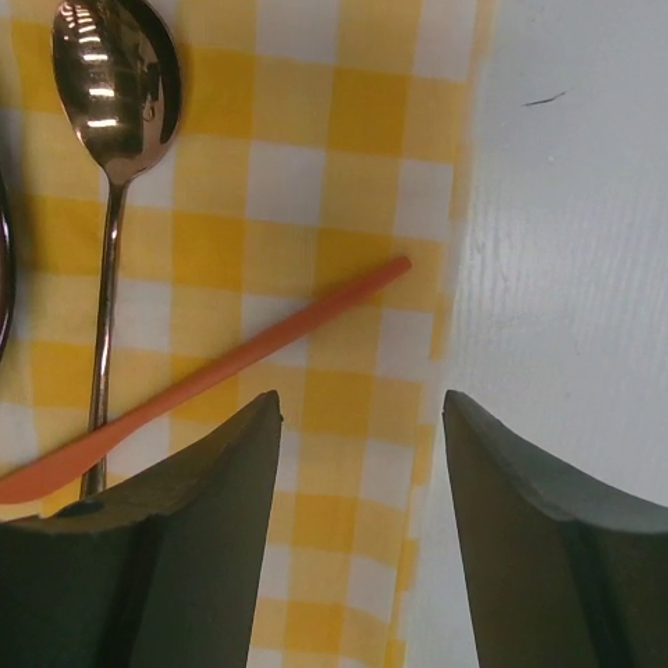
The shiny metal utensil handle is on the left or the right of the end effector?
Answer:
Left
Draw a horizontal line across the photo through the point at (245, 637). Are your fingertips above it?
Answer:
Yes
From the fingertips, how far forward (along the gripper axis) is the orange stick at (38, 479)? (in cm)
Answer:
0.9cm
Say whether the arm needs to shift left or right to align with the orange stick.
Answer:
Left
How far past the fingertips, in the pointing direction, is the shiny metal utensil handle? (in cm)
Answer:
1.1cm
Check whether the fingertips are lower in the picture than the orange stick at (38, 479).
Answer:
No
